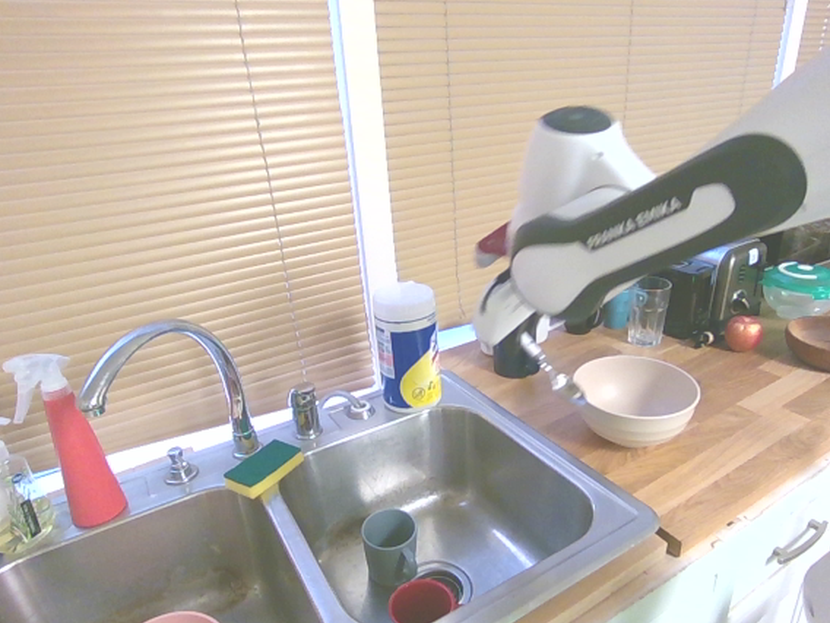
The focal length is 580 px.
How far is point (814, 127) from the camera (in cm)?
35.0
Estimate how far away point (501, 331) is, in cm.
66.5
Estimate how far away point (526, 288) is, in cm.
65.1
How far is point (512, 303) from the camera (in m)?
0.640
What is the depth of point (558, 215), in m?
0.574
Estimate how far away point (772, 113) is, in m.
0.374
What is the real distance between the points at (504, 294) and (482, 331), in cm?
5.1
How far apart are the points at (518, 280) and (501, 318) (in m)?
0.048
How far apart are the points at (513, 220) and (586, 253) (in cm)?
16.8
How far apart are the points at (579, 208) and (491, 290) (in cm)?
13.8
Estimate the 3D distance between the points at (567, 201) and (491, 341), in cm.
18.3
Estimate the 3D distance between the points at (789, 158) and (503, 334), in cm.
36.6
